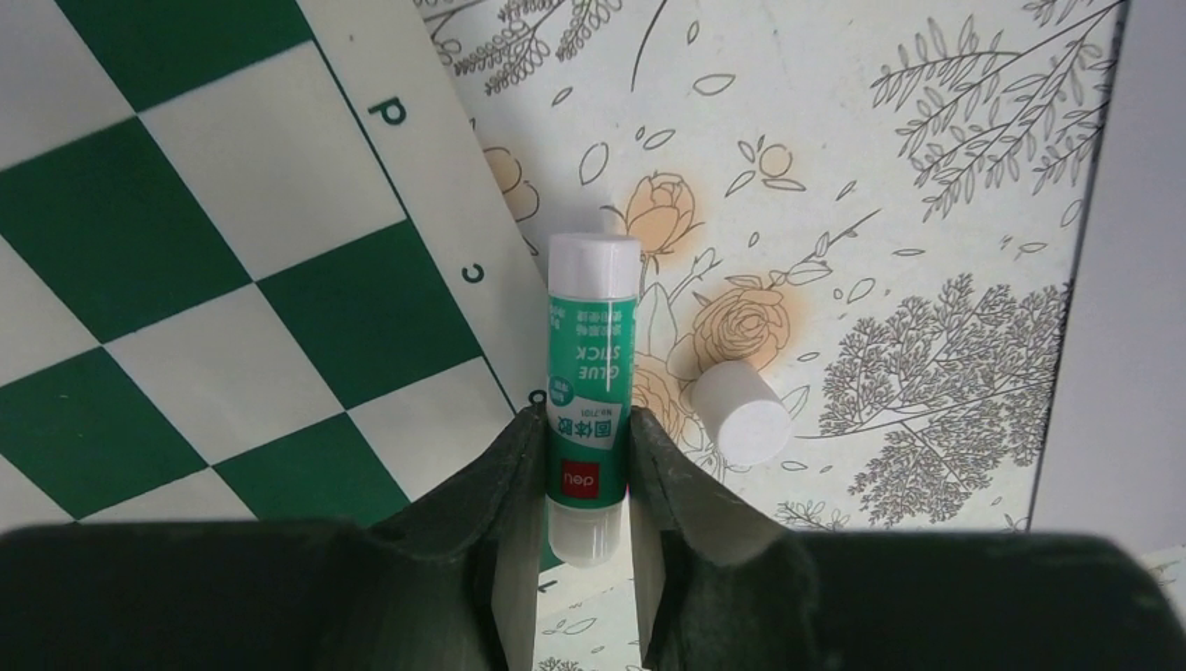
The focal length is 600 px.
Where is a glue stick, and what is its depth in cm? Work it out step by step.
Position in the image: (595, 262)
Endpoints: (547, 400), (629, 400)
Apparent span = 629 - 547 = 82 px
Physical span: about 1.8 cm
Depth = focal length * physical span / apparent span = 600 * 1.8 / 82 = 13.2 cm
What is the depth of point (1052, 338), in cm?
17.5
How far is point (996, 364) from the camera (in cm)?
17.6
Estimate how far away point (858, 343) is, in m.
0.165
